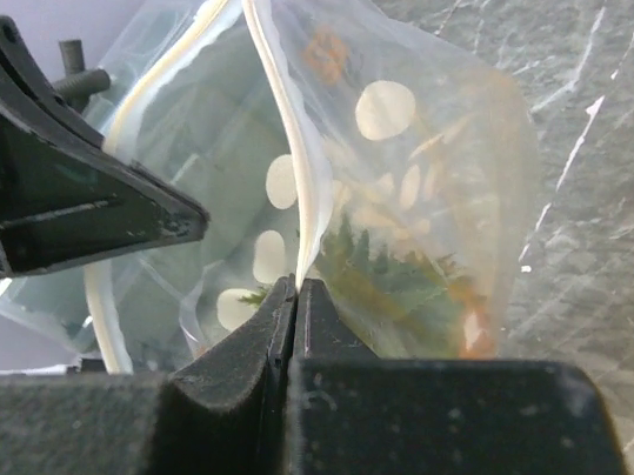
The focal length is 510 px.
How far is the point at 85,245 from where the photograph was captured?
8.52 inches

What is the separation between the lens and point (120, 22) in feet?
2.170

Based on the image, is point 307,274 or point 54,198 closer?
point 307,274

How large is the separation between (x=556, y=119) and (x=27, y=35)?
23.37 inches

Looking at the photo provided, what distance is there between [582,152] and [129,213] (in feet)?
1.271

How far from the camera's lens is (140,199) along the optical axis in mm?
213

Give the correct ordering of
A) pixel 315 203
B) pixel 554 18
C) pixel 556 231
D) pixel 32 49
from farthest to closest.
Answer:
pixel 32 49
pixel 554 18
pixel 556 231
pixel 315 203

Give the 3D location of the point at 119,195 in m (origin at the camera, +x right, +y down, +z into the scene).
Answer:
(-0.082, -0.017, 0.212)

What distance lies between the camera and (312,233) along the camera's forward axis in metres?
0.135

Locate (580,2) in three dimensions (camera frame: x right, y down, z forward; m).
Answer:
(0.271, -0.241, 0.511)

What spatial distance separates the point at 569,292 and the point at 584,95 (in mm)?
192

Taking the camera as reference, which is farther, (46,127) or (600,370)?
(600,370)

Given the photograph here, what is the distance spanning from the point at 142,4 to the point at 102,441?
0.712 m

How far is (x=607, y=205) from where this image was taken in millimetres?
406

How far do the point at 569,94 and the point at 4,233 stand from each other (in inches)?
18.51

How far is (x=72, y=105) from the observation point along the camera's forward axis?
0.559m

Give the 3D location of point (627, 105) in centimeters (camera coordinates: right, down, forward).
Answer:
(26.9, -11.5, 43.3)

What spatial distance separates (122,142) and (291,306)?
0.133m

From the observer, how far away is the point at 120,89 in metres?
0.549

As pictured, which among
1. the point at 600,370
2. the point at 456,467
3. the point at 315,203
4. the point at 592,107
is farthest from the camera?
the point at 592,107

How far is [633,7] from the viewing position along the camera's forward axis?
47.3 centimetres

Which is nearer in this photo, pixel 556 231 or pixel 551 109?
pixel 556 231

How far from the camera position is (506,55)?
0.538 meters
